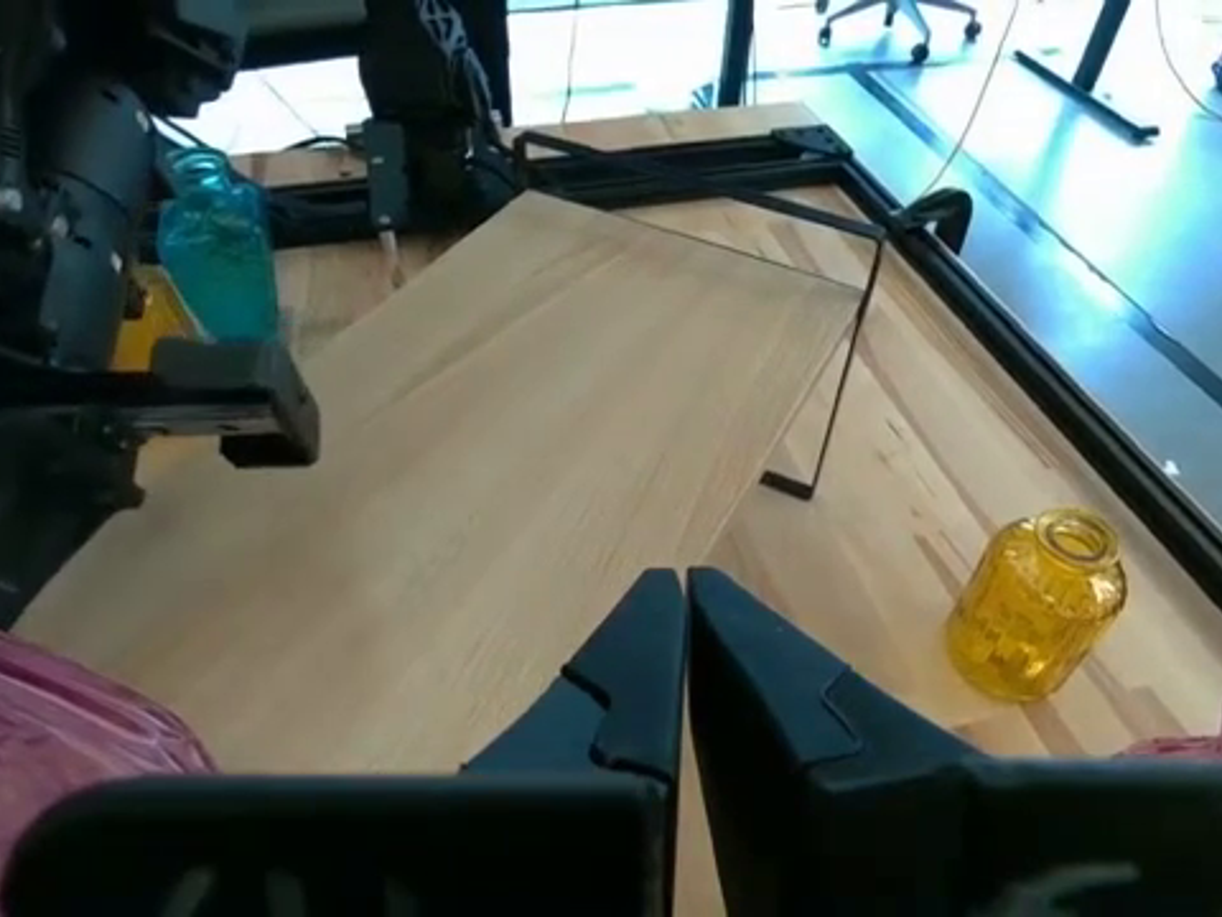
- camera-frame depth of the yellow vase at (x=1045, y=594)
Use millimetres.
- 362 millimetres
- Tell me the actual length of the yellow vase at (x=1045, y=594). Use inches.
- 4.1 inches
